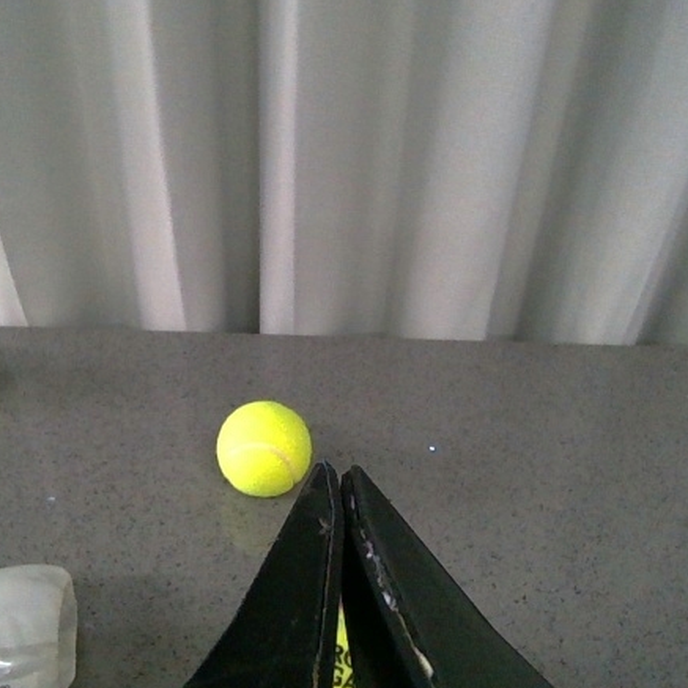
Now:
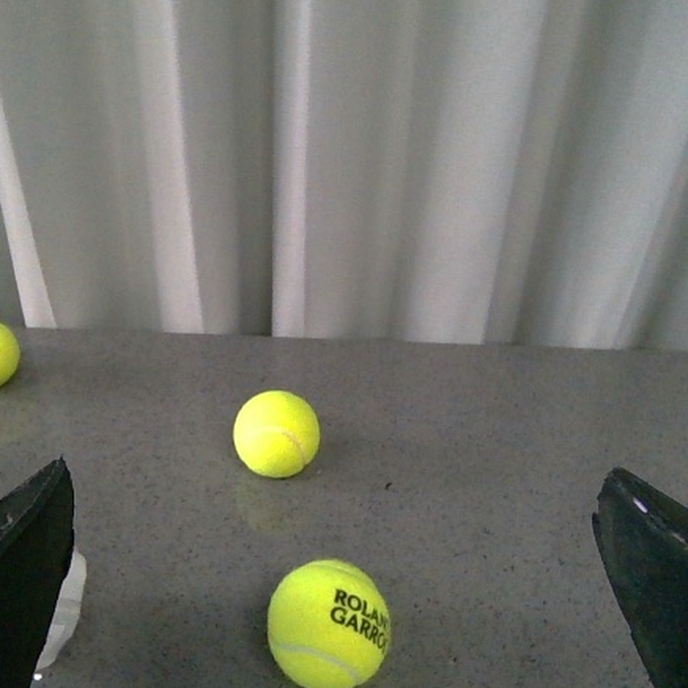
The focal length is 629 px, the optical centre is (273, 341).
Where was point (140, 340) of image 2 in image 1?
[118, 340]
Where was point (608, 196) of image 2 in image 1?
[621, 182]
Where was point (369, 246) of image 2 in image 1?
[363, 237]
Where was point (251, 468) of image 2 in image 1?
[236, 487]
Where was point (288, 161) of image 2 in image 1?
[275, 145]
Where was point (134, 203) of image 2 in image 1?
[109, 192]
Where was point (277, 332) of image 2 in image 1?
[266, 329]
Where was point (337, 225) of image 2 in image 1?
[329, 215]
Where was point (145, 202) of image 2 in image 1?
[120, 190]
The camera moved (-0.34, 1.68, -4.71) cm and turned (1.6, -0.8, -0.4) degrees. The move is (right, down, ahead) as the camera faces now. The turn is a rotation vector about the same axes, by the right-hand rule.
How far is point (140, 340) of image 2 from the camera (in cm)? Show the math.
In image 1: (118, 340)
Lens distortion: small
Without the rotation = (118, 340) rotated by (-1.6, 0.8, 0.4) degrees = (127, 356)
Shift in y = 356 - 340 = 16 px
Pixels from centre = 356 - 341 = 15 px
Depth = (focal length * move down - pixels from centre * move ahead) / shift = (629 * 1.68 - 15 * (-4.71)) / 16 = (1056.72 - (-70.65)) / 16 = 1127.37 / 16 = 70.5 cm
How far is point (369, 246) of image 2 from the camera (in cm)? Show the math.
In image 1: (363, 237)
Lens distortion: small
Without the rotation = (363, 237) rotated by (-1.6, 0.8, 0.4) degrees = (372, 255)
Shift in y = 255 - 246 = 9 px, too small to triangulate
Depth by eye ~ 67.2 cm
